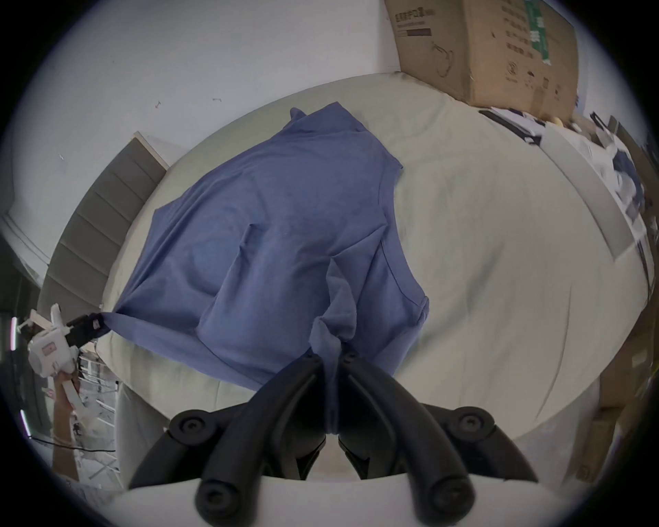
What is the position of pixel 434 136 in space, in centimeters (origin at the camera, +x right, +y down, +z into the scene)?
(17.6, -21.4, 25.2)

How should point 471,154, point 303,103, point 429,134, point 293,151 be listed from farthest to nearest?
point 303,103 > point 293,151 > point 429,134 > point 471,154

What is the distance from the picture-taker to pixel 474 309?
135mm

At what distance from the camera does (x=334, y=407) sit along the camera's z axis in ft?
0.273

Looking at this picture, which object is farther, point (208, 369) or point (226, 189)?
point (226, 189)

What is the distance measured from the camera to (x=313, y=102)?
1.636ft

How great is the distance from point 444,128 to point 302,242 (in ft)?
1.090

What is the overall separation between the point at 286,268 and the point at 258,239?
7.0 centimetres

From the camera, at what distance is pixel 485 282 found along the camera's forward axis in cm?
14.1

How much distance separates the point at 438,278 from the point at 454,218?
0.074 meters

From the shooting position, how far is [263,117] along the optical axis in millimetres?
570

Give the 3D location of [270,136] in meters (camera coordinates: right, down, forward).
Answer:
(-0.150, -0.326, 0.418)

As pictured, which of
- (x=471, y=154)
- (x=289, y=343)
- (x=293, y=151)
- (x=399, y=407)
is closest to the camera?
(x=399, y=407)

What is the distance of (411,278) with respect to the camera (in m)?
0.165

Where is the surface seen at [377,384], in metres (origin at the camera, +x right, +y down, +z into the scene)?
(0.019, 0.047, 0.065)

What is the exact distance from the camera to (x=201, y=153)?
24.76 inches

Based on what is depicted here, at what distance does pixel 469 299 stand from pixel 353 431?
140 mm

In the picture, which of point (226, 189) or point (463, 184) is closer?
point (463, 184)

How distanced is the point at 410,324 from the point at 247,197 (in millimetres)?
298

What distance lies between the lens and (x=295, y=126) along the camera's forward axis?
1.122 ft

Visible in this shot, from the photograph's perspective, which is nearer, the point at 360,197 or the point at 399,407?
the point at 399,407

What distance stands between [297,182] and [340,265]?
16.2cm

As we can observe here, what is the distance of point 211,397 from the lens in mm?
169
